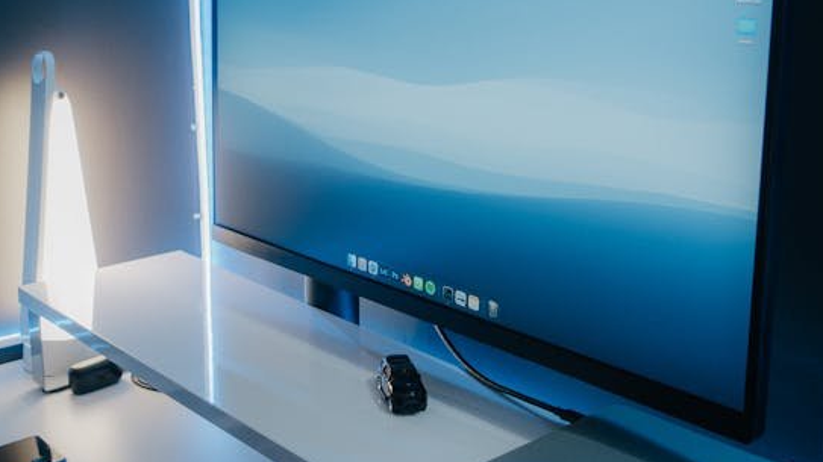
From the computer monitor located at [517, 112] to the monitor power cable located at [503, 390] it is 0.284m.
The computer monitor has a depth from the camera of 0.923m.
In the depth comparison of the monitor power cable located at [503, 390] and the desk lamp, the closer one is the monitor power cable.
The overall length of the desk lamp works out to 0.356m.
